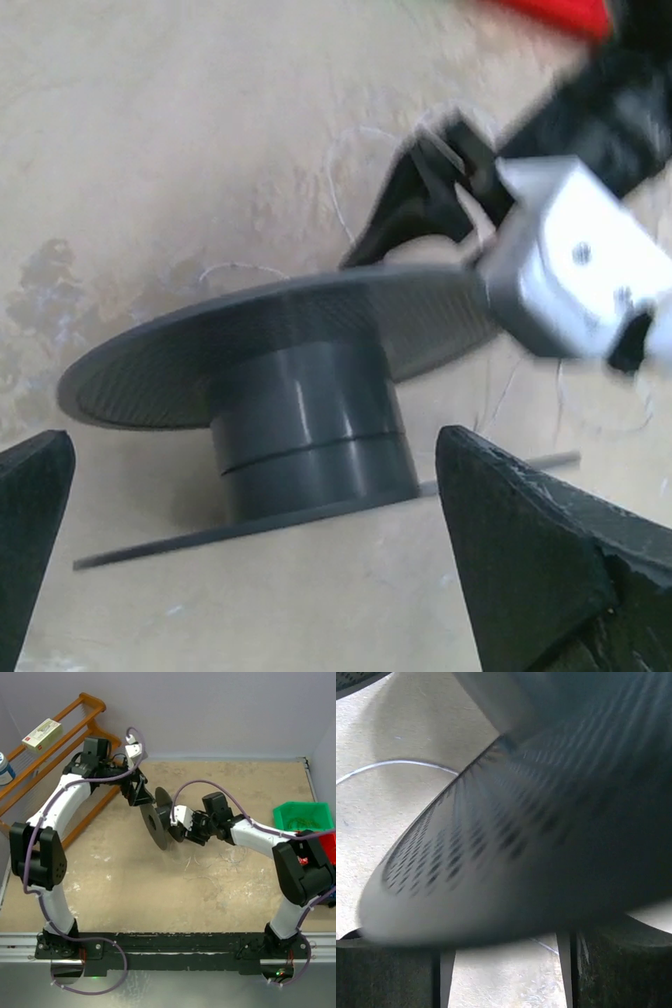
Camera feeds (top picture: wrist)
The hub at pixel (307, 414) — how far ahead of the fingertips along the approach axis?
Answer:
33 mm
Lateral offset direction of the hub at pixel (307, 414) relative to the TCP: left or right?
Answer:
Right
